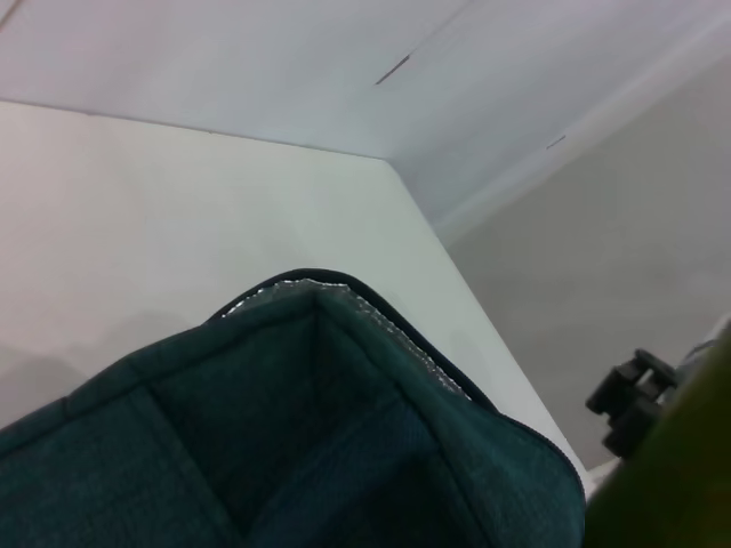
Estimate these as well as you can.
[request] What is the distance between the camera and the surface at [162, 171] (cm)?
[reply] Approximately 52.2 cm
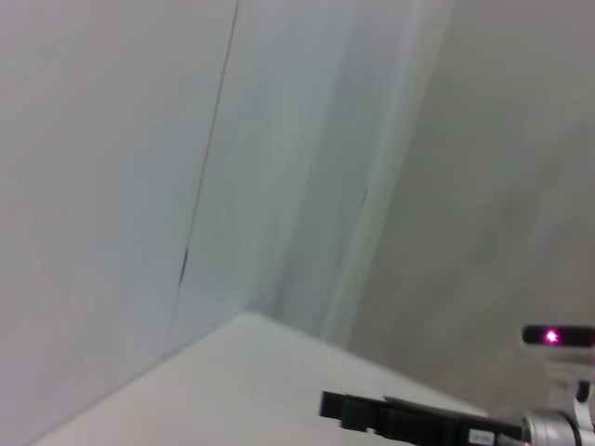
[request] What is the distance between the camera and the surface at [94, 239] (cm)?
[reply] Approximately 48.1 cm
